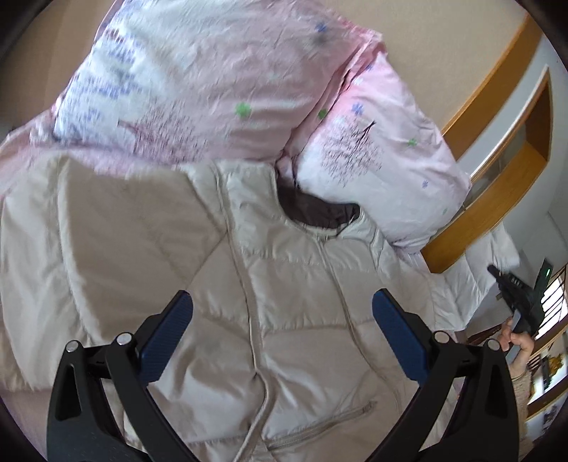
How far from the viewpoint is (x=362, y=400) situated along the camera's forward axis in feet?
0.556

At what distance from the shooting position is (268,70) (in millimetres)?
262

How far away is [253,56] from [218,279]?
30.3 centimetres

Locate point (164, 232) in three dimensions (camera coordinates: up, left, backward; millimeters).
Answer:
(0, 120, -199)

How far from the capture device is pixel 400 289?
16.53 inches

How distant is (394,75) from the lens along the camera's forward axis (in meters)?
0.291

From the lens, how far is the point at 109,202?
15.7 cm

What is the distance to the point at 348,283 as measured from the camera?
1.086ft

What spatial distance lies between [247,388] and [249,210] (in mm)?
220

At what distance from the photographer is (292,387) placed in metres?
0.150

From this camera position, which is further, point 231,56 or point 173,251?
point 231,56

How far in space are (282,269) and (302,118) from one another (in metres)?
0.272

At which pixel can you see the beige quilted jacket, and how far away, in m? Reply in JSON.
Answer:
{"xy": [284, 320], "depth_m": 0.215}

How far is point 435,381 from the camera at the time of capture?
0.043 m

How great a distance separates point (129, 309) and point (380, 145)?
46.0cm

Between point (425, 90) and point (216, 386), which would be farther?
point (425, 90)

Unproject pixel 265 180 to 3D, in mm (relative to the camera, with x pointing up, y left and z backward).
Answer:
(78, 26, -320)

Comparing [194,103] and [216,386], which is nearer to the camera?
[216,386]
